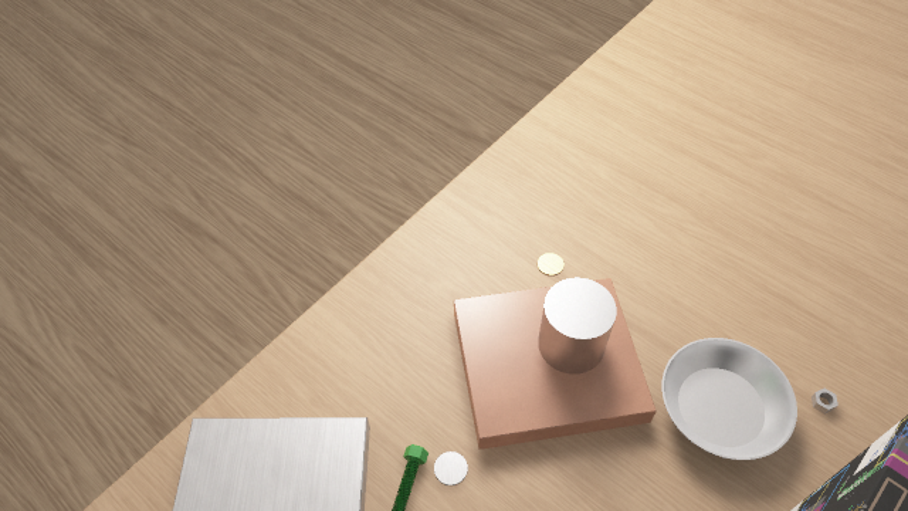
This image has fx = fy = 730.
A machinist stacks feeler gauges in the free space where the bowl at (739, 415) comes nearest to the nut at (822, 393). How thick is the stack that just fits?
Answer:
~23 mm
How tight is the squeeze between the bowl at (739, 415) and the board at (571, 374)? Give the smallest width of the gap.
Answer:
~6 mm
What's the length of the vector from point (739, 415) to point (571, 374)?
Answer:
~108 mm
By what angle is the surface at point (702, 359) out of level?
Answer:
~45°
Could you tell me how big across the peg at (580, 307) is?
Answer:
~43 mm
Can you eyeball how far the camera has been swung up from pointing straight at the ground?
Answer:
~36°
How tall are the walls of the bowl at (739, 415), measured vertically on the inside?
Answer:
~16 mm
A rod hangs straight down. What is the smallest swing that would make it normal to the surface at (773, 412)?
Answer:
~44°
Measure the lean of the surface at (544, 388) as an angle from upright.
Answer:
~90°
